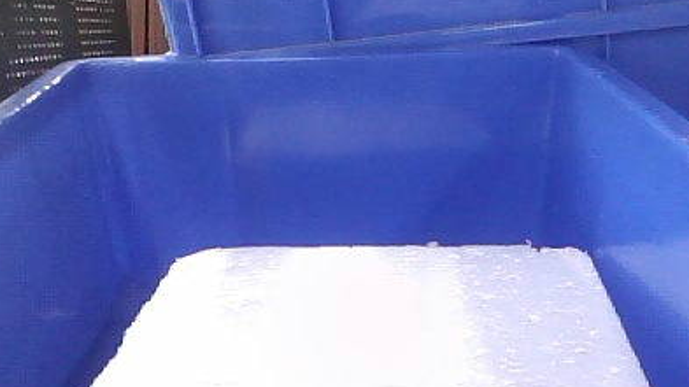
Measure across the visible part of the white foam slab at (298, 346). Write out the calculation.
Physical size ≈ 24.6 cm
Opposite edges: (116, 353), (624, 334)
Apparent size = √((624 − 116)² + (353 − 334)²) = 508 px
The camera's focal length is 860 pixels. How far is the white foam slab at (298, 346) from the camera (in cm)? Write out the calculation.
Distance = focal length × physical size / apparent size = 860 × 24.6 / 508 = 41.6 cm
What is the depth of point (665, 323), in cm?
38.5
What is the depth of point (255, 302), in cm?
45.5
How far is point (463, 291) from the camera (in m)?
0.455
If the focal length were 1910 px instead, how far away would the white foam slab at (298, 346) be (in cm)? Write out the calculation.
Distance = focal length × physical size / apparent size = 1910 × 24.6 / 508 = 92.5 cm
